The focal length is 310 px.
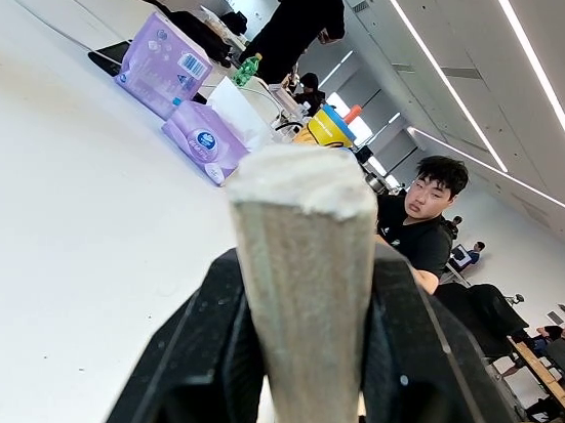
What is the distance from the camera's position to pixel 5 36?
364 mm

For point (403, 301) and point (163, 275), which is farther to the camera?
point (163, 275)

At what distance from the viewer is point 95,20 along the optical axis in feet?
2.06

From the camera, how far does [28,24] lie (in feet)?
1.39

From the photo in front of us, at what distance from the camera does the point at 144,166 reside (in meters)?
0.38

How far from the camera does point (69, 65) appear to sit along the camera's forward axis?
42.7 cm

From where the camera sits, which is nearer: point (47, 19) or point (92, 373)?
point (92, 373)

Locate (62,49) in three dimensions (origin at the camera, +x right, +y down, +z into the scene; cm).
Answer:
(-28.8, -21.2, 44.1)

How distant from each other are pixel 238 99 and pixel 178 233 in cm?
26.3

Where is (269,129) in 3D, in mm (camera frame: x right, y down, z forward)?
(-21, -132, 512)

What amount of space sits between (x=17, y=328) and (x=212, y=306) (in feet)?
0.56

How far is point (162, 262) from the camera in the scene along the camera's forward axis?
28.3 centimetres

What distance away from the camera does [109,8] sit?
75.0 cm

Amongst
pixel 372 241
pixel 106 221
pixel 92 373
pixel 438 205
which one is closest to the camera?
pixel 372 241

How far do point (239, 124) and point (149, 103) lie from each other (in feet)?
0.45

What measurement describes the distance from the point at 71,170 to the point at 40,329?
155 mm

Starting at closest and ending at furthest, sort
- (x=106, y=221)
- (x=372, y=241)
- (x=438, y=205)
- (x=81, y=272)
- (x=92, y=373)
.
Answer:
(x=372, y=241) < (x=92, y=373) < (x=81, y=272) < (x=106, y=221) < (x=438, y=205)

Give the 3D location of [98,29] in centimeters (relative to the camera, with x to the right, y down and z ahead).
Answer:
(-33.1, -33.1, 60.8)

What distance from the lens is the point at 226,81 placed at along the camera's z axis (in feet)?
1.63

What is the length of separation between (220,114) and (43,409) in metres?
0.44

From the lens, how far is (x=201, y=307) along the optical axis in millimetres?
61

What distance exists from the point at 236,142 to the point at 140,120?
0.13 m
